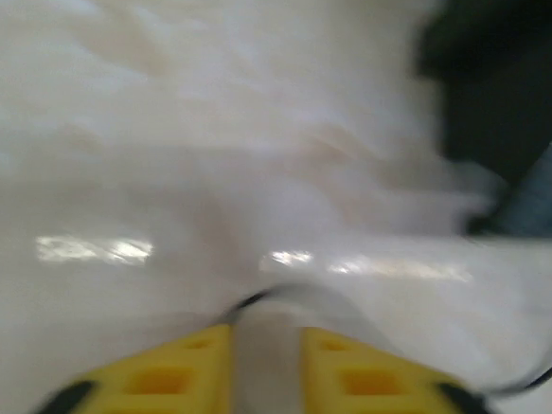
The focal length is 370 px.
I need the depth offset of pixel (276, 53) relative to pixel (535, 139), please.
approx. 3.0 centimetres

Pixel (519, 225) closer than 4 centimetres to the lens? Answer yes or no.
no

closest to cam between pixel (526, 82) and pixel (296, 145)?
pixel (526, 82)

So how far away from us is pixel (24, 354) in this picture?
approx. 9.0 centimetres

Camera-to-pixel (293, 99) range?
approx. 10.9 centimetres

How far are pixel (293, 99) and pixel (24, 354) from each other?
approx. 9.8 centimetres

